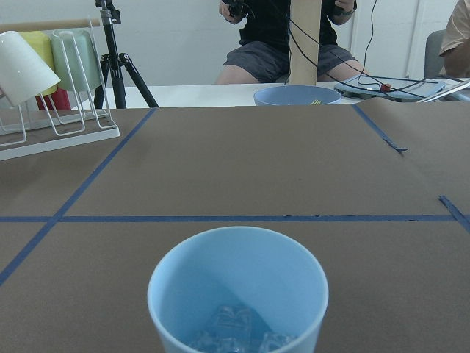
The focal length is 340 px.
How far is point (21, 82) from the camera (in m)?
0.459
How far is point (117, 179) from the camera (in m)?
0.424
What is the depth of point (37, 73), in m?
0.470
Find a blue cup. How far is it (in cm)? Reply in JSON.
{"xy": [252, 266], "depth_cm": 18.8}
